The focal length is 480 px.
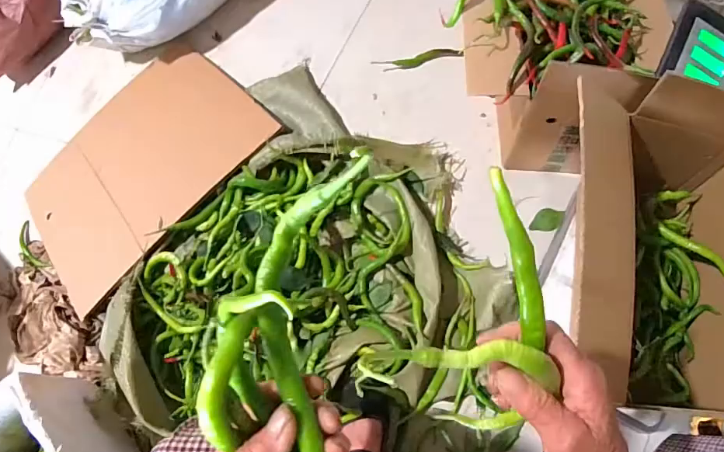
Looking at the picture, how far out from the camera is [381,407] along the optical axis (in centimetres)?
69.1

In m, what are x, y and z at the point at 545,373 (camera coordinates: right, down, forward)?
(0.105, 0.081, 0.248)

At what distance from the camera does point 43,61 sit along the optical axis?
3.451ft

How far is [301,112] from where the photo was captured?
0.89 m

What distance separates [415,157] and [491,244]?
19.8cm

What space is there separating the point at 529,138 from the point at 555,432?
0.57 m

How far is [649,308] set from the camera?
1.928 feet

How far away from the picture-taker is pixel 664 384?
53.7cm

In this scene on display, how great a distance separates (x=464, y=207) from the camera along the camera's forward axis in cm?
82.2

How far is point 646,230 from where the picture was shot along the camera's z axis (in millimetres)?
596

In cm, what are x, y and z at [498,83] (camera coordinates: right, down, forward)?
(18.6, -20.3, 62.7)

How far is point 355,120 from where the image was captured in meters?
0.90

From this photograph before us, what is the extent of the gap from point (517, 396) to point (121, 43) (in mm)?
989

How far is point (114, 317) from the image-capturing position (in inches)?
28.12

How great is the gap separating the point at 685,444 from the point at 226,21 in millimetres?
1180

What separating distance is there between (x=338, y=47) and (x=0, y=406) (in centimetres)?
92.0

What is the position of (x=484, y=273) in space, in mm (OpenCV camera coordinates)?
(196, 74, 747)
